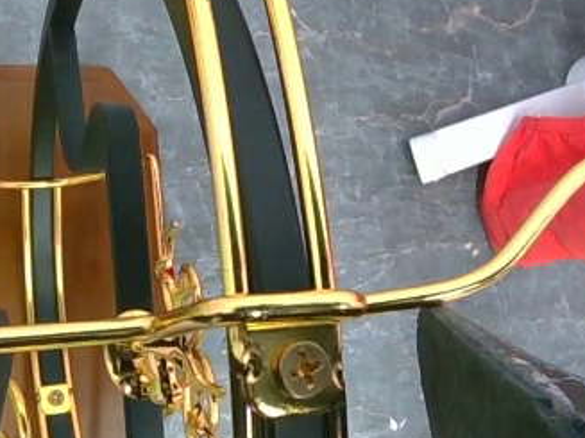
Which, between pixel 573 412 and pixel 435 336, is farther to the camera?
pixel 435 336

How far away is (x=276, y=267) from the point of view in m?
0.108

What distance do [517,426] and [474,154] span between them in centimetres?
37.9

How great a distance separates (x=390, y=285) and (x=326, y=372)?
35.1 centimetres

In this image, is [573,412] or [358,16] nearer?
[573,412]

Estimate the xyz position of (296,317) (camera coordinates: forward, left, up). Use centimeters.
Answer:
(10.4, 0.0, -1.5)

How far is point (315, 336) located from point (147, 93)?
31.2 centimetres

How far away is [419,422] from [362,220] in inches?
5.27

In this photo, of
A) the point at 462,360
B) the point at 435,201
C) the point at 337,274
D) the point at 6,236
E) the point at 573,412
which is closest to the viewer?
the point at 573,412

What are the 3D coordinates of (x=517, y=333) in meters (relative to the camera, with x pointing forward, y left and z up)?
(0.492, -0.153, -0.078)

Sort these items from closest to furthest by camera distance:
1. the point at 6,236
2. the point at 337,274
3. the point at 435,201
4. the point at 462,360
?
1. the point at 462,360
2. the point at 6,236
3. the point at 337,274
4. the point at 435,201

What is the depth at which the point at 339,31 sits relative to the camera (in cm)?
45.2

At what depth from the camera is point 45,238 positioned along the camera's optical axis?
0.321 m

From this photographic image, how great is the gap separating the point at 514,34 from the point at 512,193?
13.3cm

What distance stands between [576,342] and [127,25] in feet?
1.231

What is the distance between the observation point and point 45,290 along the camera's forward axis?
1.055 ft

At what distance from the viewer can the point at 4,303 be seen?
0.339 m

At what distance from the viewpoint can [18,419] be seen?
32.9 cm

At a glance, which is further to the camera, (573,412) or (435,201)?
(435,201)

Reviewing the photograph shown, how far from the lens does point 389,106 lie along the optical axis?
0.464 meters

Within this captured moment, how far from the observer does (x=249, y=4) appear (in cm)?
42.5

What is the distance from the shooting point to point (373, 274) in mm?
447

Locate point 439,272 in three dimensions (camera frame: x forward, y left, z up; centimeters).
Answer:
(46.9, -9.5, -3.5)
